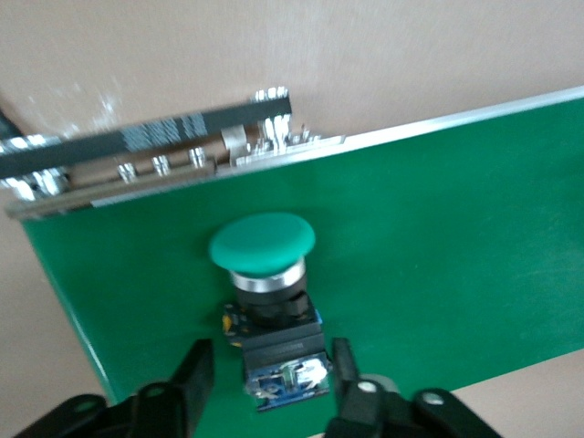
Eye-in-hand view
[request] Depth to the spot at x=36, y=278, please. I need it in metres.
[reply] About 0.207 metres.
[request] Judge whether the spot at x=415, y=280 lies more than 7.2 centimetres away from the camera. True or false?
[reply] true
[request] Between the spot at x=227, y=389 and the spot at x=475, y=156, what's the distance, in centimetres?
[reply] ~15.9 centimetres
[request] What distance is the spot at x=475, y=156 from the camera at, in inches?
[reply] Maybe 6.2 inches.
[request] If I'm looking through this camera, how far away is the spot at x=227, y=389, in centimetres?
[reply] Close to 17.0 centimetres.
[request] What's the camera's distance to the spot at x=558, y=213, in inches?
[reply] Somewhere near 6.9 inches.
